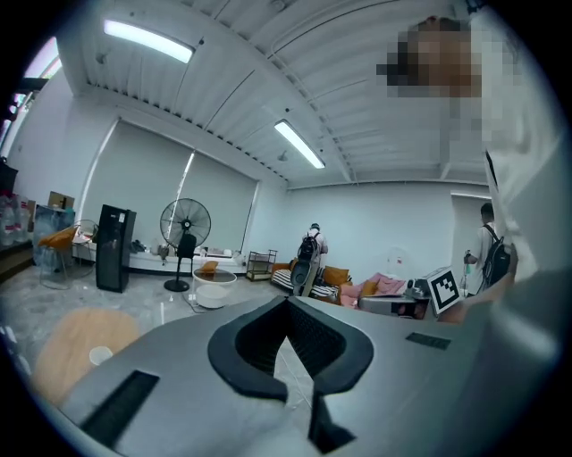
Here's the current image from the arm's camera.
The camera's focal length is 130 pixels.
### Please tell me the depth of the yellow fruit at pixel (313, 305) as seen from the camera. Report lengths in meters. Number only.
Can't see any yellow fruit

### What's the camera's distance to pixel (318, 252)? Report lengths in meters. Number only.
2.75

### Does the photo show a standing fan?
Yes

